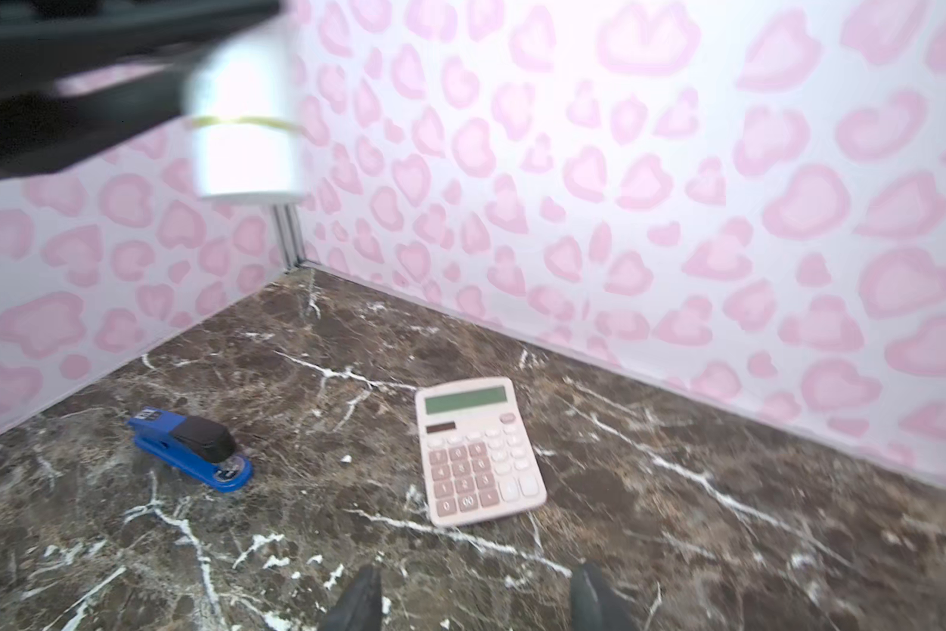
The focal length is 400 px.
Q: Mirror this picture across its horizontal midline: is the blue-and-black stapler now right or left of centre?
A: Left
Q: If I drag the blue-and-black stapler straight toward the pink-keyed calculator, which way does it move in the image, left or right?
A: Right
